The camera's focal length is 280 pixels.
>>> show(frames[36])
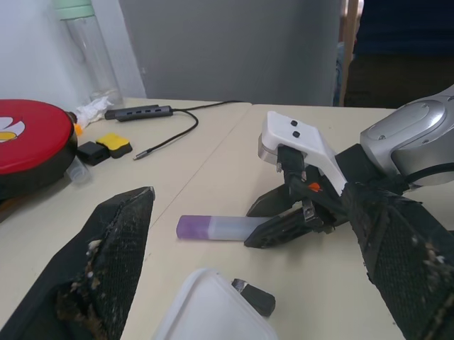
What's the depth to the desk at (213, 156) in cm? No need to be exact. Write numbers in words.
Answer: forty-four centimetres
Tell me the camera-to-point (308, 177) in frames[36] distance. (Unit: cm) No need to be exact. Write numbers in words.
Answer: twenty-four centimetres
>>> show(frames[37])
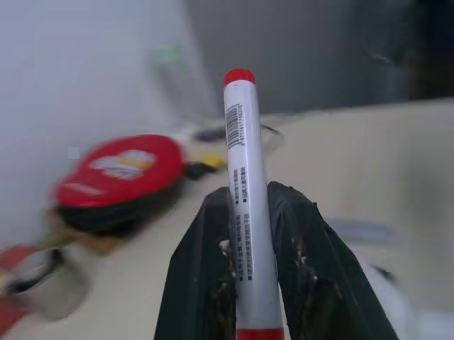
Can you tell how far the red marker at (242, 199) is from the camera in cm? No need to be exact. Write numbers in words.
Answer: nine centimetres
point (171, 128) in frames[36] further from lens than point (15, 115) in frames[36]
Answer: yep
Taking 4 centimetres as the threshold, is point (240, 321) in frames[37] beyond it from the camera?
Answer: yep
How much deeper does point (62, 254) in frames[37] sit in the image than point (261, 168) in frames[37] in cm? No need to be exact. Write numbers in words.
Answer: twenty-eight centimetres
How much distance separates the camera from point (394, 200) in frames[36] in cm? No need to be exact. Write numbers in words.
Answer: eight centimetres
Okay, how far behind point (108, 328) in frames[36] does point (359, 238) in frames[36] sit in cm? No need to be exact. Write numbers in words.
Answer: three centimetres
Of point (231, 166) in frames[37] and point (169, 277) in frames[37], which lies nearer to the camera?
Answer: point (169, 277) in frames[37]
